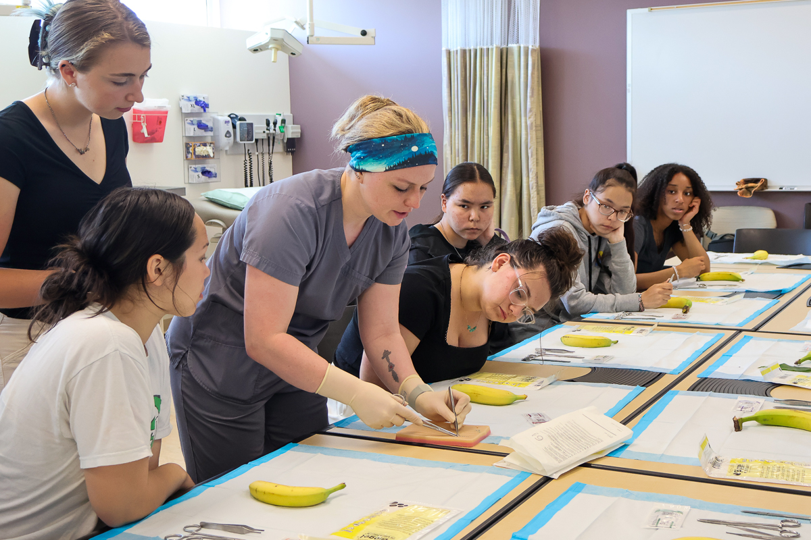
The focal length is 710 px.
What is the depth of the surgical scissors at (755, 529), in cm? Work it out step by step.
Opposite edges: (700, 521), (800, 523)
Physical size across the view ~ 13.5 cm
Size in the image = sqrt((800 - 700)**2 + (523 - 521)**2) = 100 px
Depth = focal length * physical size / size in the image = 710 * 13.5 / 100 = 95.8 cm
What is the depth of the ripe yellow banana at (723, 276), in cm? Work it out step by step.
Opposite edges: (697, 278), (744, 279)
Physical size across the view ~ 20.5 cm
Size in the image = sqrt((744 - 697)**2 + (279 - 278)**2) = 47 px
Depth = focal length * physical size / size in the image = 710 * 20.5 / 47 = 309.7 cm
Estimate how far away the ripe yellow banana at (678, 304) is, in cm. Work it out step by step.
Opposite edges: (663, 305), (688, 311)
Physical size across the view ~ 9.5 cm
Size in the image = sqrt((688 - 663)**2 + (311 - 305)**2) = 26 px
Depth = focal length * physical size / size in the image = 710 * 9.5 / 26 = 259.4 cm
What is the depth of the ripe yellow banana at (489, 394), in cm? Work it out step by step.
Opposite edges: (451, 387), (524, 399)
Physical size across the view ~ 16.4 cm
Size in the image = sqrt((524 - 451)**2 + (399 - 387)**2) = 74 px
Depth = focal length * physical size / size in the image = 710 * 16.4 / 74 = 157.4 cm
